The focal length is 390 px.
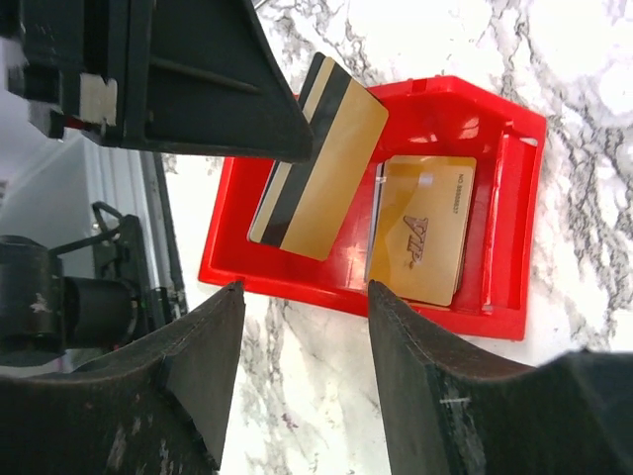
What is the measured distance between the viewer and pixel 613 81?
22.1cm

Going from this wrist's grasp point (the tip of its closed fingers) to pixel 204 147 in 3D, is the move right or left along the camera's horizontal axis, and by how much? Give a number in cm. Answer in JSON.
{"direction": "left", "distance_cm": 3.0}

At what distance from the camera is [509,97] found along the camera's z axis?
247 mm

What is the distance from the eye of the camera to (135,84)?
0.321 feet

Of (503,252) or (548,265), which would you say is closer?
(503,252)

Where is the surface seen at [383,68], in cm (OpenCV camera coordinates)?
(4.9, -13.2, 29.7)

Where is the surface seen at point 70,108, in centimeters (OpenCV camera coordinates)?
(-5.5, -2.9, 8.4)

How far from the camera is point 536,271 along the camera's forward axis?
0.22 m

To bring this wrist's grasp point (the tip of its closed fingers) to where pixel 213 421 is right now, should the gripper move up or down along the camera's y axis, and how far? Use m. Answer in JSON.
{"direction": "down", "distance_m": 0.030}

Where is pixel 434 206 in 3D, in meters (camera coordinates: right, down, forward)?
(0.071, -0.021, 0.240)

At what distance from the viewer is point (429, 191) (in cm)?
24.3

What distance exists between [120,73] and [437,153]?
0.650ft

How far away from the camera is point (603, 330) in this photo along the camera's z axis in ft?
0.66

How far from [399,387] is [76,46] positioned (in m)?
0.10

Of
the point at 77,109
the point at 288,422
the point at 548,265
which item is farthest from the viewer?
the point at 288,422

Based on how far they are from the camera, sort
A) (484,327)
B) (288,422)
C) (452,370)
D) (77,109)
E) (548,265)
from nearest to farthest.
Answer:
(452,370)
(77,109)
(484,327)
(548,265)
(288,422)

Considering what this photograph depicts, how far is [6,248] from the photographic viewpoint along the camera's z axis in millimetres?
273

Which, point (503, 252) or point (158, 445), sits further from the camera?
point (503, 252)

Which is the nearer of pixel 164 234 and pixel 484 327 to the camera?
pixel 484 327

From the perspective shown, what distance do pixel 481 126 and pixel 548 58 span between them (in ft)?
0.28

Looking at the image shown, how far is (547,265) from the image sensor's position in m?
0.22

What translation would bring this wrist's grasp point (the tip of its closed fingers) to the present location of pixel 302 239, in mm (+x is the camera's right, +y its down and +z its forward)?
(-2, -20, 36)

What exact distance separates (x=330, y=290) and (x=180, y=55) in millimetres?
124

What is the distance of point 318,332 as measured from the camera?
281mm

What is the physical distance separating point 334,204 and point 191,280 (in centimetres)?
21.0

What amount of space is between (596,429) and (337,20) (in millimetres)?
360

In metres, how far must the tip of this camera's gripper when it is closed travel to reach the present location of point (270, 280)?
0.07
